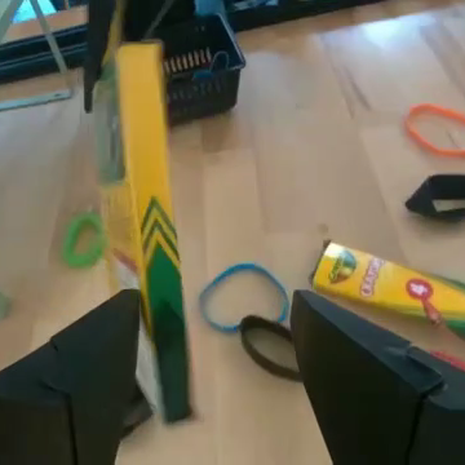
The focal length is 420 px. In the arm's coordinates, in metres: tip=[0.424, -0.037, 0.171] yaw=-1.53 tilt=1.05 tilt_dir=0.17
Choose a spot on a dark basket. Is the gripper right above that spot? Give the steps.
Dark basket: pixel (202, 89)
Going straight down, the gripper lands at: (259, 457)
Gap right in the picture ~ -0.012 m
Gap up in the picture ~ 0.299 m
Picture right, in the arm's axes = (cos(yaw), sin(yaw)) = (cos(-1.53), sin(-1.53)) = (0.041, -0.999)
Picture up, in the arm's axes = (-sin(yaw), cos(yaw)) = (0.999, 0.041)
Move = gap right * picture right + gap up * picture up = -0.012 * (0.041, -0.999) + 0.299 * (0.999, 0.041) = (0.298, 0.024) m
Goal = tip + move = (0.424, -0.037) + (0.298, 0.024) = (0.722, -0.013) m
Length of the move = sqrt(0.298**2 + 0.024**2) = 0.299 m
Lined up (within 0.02 m)? 0.299 >= 0.02, so no
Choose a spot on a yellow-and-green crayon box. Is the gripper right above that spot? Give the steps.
Yellow-and-green crayon box: pixel (354, 275)
Going straight down, the gripper lands at: (259, 457)
Gap right in the picture ~ 0.076 m
Gap up in the picture ~ 0.101 m
Picture right, in the arm's axes = (cos(yaw), sin(yaw)) = (cos(-1.53), sin(-1.53)) = (0.041, -0.999)
Picture up, in the arm's axes = (-sin(yaw), cos(yaw)) = (0.999, 0.041)
Move = gap right * picture right + gap up * picture up = 0.076 * (0.041, -0.999) + 0.101 * (0.999, 0.041) = (0.104, -0.072) m
Goal = tip + move = (0.424, -0.037) + (0.104, -0.072) = (0.528, -0.109) m
Length of the move = sqrt(0.104**2 + (-0.072)**2) = 0.126 m
Lined up (within 0.02 m)? 0.126 >= 0.02, so no
